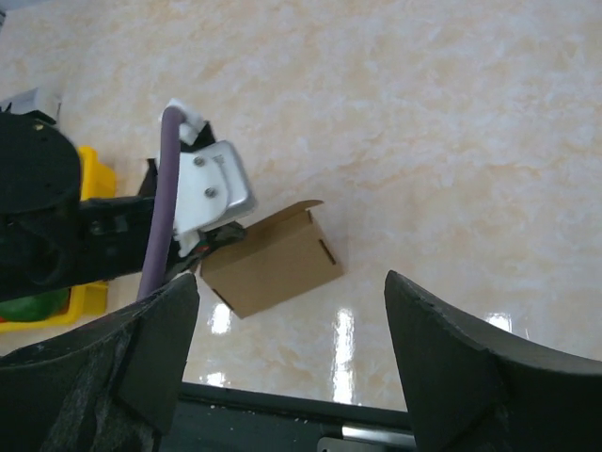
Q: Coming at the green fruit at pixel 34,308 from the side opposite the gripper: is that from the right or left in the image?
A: left
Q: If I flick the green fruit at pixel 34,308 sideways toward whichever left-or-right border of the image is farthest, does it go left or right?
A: right
